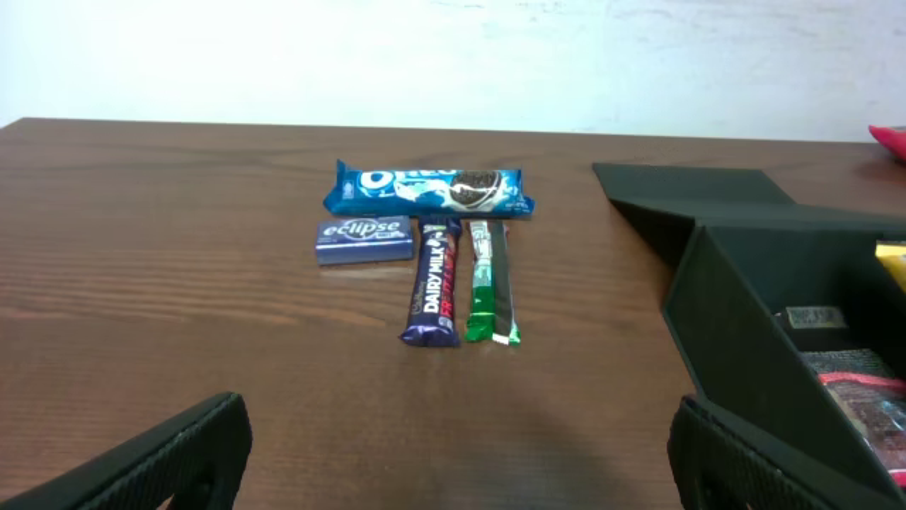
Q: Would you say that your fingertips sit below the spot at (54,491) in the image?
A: no
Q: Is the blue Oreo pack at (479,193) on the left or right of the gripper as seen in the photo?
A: right
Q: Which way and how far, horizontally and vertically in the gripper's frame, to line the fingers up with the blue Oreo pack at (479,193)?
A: 0.8 in right; 2.3 in down
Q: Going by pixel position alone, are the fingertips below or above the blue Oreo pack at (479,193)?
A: below
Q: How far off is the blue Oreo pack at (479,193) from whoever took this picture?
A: ~16.1 in
